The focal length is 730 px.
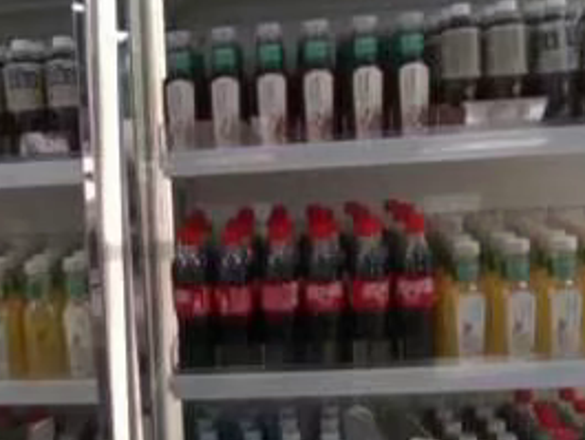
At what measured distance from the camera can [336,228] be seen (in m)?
1.212

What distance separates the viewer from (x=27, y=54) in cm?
120.2

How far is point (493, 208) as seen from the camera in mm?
1498

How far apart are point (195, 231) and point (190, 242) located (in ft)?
0.118

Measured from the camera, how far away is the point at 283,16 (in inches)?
58.06

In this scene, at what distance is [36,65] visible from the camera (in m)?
1.197

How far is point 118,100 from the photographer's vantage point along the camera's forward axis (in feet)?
3.454

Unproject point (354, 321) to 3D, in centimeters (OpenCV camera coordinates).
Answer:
(9.5, 16.3, 118.9)

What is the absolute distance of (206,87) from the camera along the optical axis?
1.212m

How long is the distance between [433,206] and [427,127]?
34.6cm

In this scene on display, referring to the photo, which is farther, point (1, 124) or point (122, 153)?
point (1, 124)

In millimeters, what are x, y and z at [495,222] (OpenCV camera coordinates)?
(348, 7, 1349)

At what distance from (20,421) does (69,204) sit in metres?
0.453

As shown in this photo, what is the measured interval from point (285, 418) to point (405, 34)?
0.682 metres

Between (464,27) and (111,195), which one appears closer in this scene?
(111,195)

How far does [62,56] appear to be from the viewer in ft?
3.957

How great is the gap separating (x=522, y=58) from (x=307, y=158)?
1.182 feet

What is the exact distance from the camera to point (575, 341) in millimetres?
1193

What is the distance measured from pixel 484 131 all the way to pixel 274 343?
1.503ft

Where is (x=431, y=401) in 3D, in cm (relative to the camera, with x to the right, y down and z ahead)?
(25.6, 34.1, 140.6)
